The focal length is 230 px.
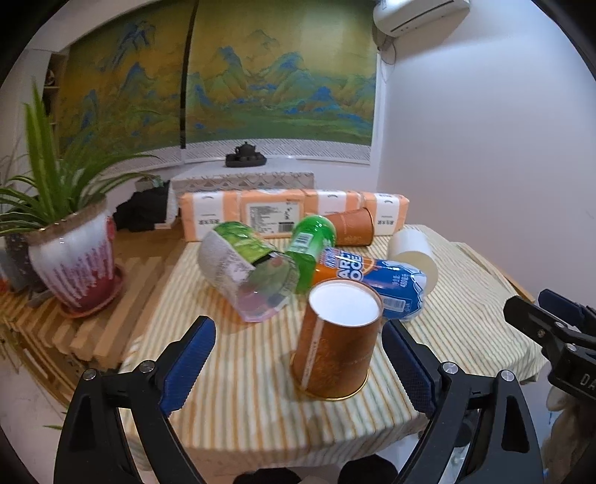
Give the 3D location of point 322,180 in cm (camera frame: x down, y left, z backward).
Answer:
(-58.2, -18.8, -176.2)

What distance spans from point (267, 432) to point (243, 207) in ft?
1.103

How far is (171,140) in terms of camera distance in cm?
139.1

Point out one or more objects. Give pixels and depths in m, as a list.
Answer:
- brown paper cup (337, 340): 0.135 m

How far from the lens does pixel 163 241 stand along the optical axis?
105.9 centimetres

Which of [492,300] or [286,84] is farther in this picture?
[286,84]

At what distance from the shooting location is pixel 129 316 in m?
0.248

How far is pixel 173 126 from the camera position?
4.389 ft

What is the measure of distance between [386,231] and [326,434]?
1.311ft

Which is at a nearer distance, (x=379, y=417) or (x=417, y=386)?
(x=417, y=386)

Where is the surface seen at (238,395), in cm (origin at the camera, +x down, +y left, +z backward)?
(11.8, 5.1, -15.9)

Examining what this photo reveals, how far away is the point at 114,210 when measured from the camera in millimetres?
1507

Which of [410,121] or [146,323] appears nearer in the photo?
[146,323]

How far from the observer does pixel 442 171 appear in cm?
104.8

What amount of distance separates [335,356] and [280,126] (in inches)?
67.27

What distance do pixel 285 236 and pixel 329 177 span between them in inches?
58.28

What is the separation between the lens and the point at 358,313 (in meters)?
0.141

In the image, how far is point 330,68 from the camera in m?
1.308
